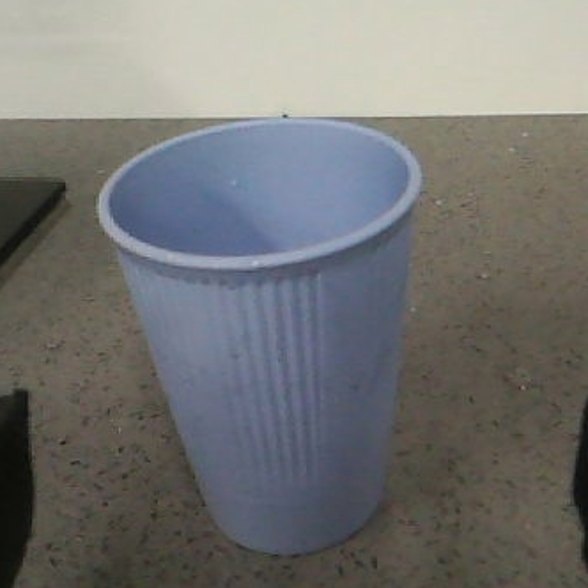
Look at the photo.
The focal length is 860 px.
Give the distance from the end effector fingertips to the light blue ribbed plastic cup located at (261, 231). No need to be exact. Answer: 0.15 m
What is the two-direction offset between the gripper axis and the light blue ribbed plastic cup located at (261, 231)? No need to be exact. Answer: left by 0.01 m, then down by 0.03 m
